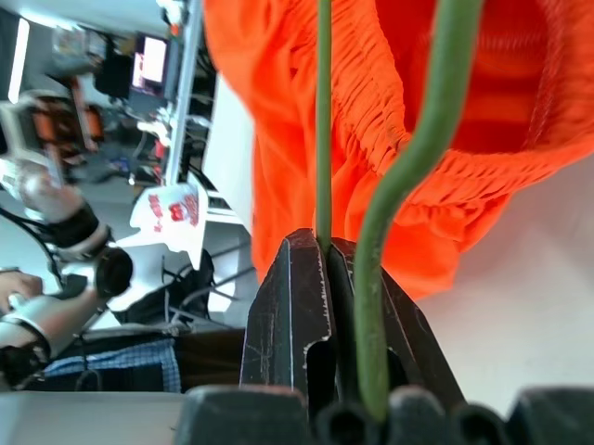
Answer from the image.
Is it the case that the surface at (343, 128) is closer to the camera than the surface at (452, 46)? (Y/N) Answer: N
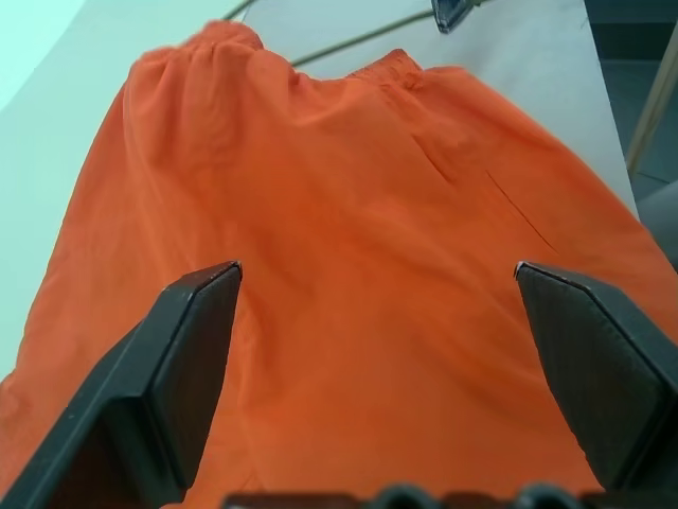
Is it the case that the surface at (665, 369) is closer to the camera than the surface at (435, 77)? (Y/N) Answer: Y
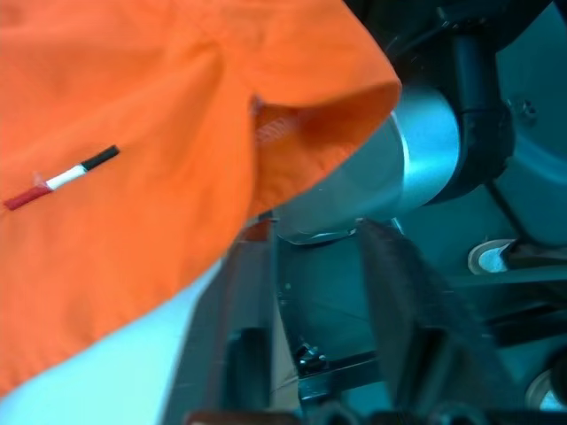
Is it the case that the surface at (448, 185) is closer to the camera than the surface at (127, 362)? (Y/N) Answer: N
